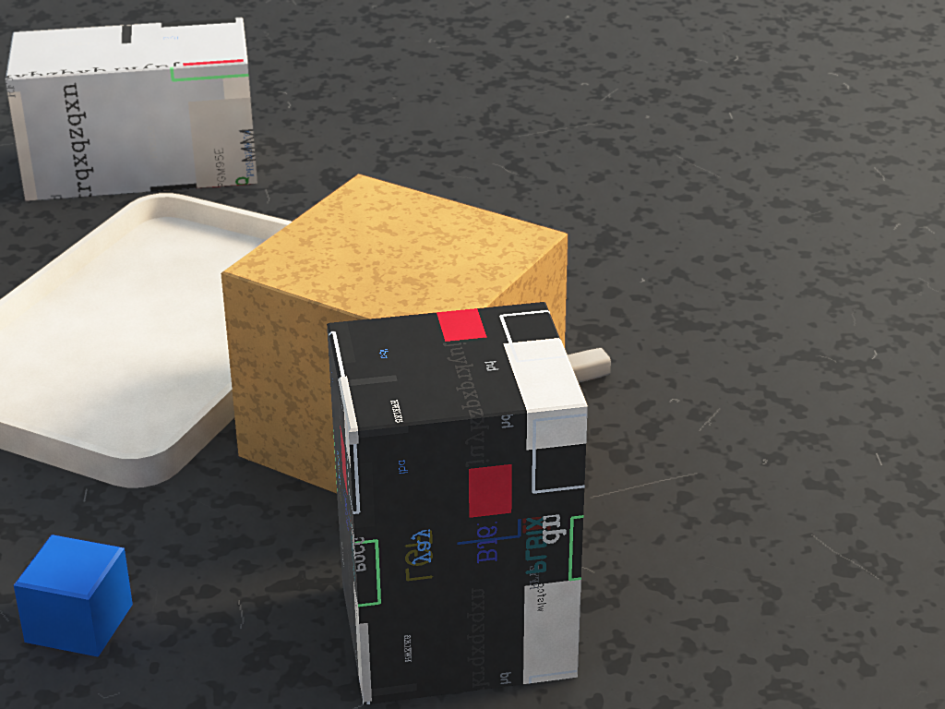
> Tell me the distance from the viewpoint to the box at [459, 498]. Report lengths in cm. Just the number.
57.9
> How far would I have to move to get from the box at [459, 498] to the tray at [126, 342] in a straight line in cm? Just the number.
28.6
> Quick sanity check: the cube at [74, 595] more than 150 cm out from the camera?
no
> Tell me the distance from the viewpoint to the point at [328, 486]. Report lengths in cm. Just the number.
72.3
